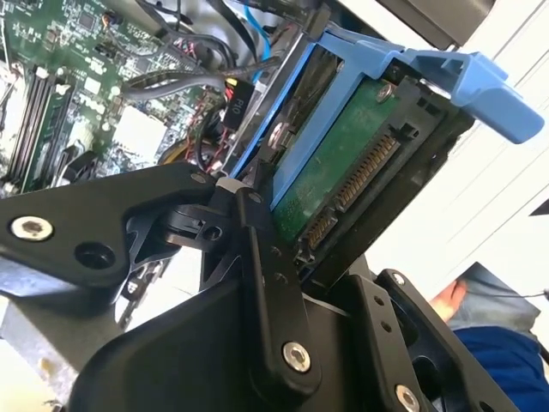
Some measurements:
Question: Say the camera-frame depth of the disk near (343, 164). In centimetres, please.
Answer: about 10.5 cm

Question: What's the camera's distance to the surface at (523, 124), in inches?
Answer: about 3.1 in

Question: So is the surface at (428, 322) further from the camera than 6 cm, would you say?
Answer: yes

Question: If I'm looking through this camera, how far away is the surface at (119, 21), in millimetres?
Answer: about 309 mm

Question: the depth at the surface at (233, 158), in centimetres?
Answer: about 23.0 cm

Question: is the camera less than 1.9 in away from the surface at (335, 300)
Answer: no

